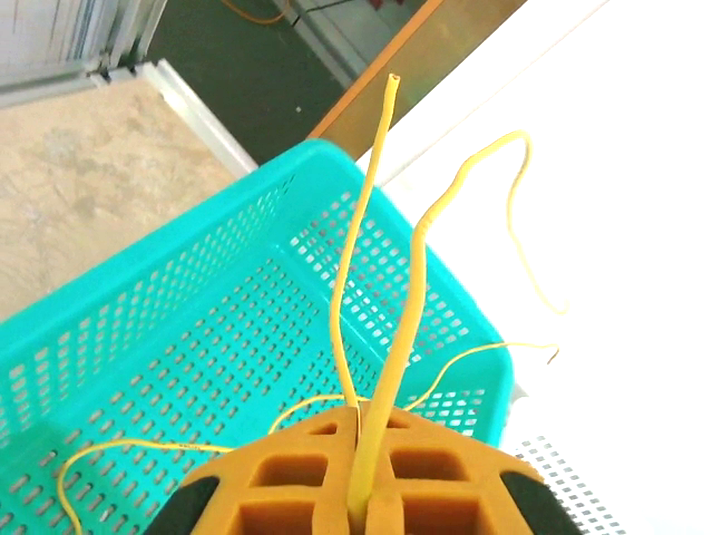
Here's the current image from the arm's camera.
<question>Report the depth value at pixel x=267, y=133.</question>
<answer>The picture puts pixel x=267, y=133 at a depth of 1.629 m.</answer>
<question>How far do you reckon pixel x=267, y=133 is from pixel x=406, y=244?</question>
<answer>A string stretched from pixel x=267, y=133 to pixel x=406, y=244 would measure 1.394 m.</answer>
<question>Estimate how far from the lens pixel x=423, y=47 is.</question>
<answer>Relative to the camera, pixel x=423, y=47 sits at a depth of 0.375 m.</answer>
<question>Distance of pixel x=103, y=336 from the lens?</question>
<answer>The camera depth at pixel x=103, y=336 is 0.228 m.</answer>
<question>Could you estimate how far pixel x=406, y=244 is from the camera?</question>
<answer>Measured from the camera, pixel x=406, y=244 is 0.370 m away.</answer>
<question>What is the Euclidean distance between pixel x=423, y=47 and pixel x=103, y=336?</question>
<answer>Between pixel x=423, y=47 and pixel x=103, y=336, the distance is 0.333 m.</answer>
